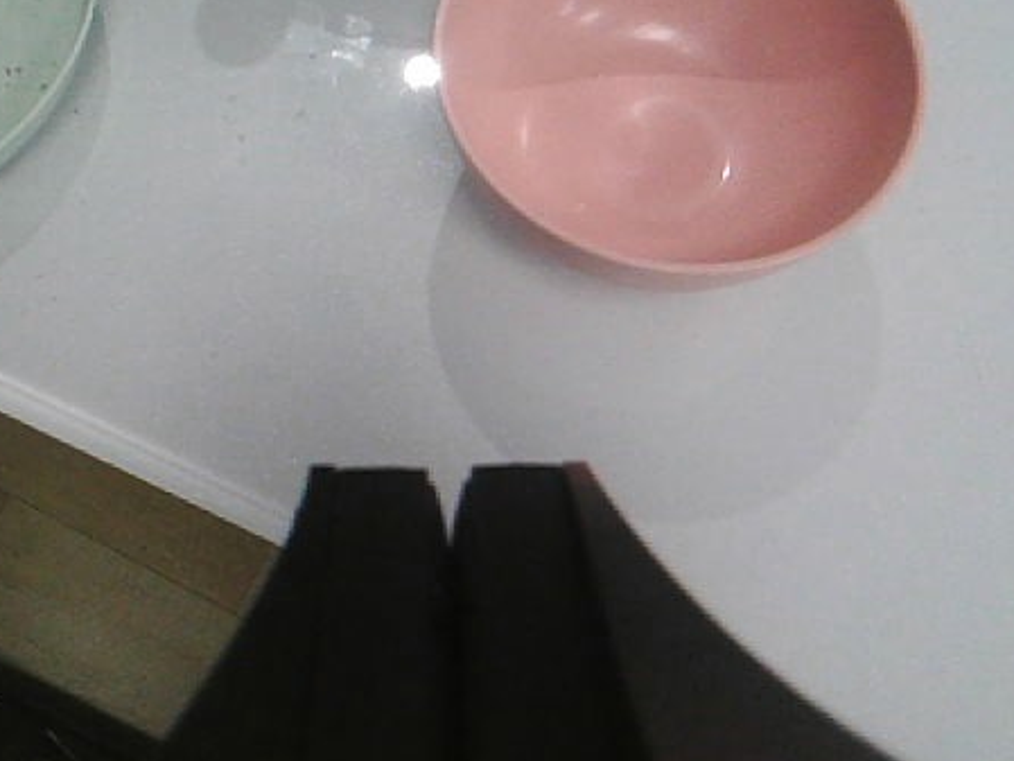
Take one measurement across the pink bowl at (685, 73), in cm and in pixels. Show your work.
Physical size ≈ 13.1 cm
Edges: (441, 70), (920, 70)
Size in pixels = 920 - 441 = 479 px
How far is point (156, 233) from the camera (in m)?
0.346
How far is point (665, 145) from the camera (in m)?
0.355
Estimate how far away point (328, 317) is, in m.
0.336
